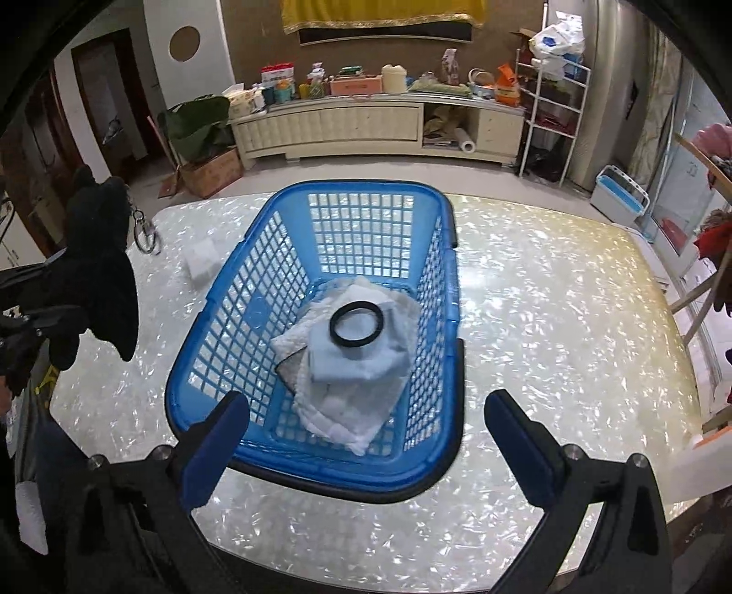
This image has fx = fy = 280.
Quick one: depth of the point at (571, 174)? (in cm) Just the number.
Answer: 125.4
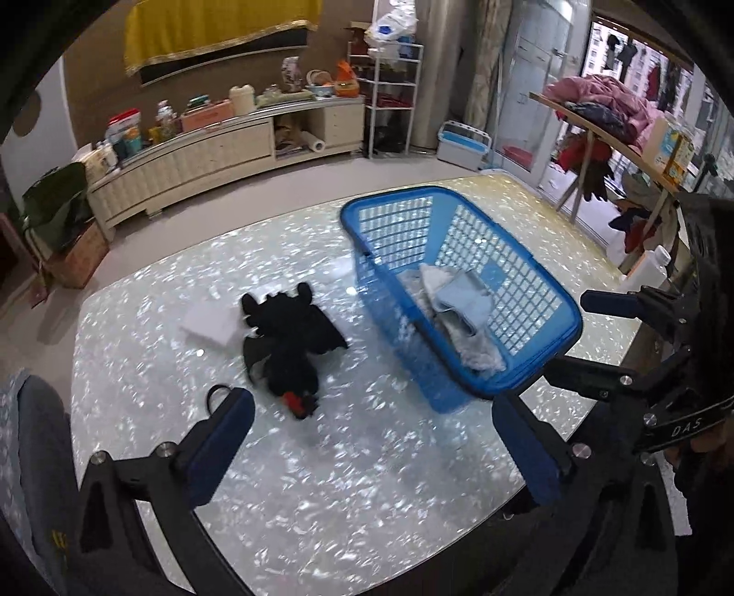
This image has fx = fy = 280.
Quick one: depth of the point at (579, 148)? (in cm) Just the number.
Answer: 64.2
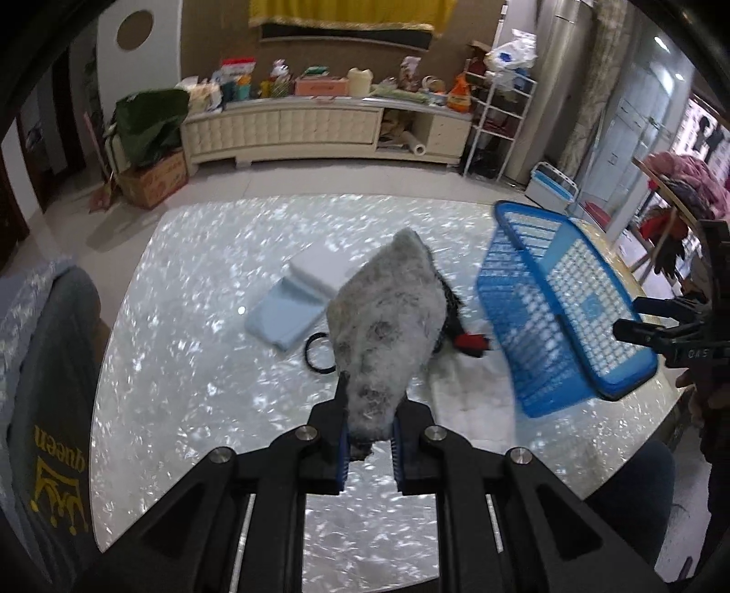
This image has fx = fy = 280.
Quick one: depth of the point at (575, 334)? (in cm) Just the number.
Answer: 18.7
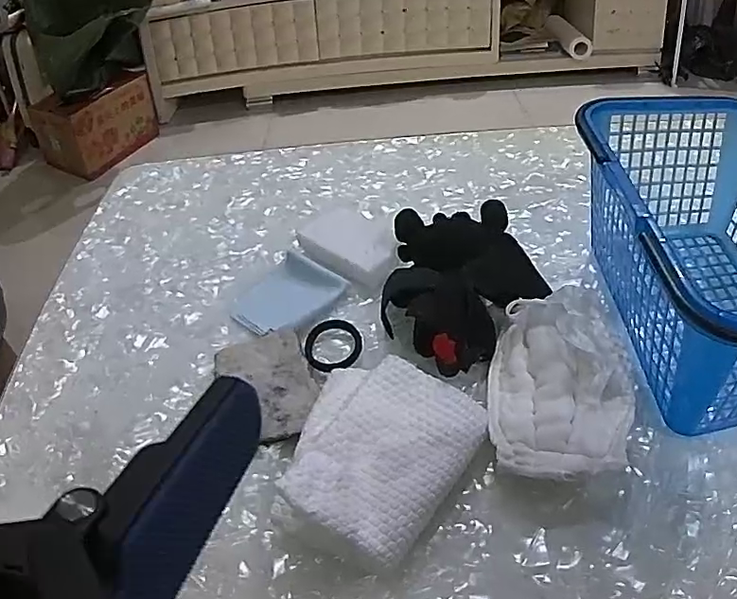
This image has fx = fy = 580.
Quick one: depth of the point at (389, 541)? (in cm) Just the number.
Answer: 29.6
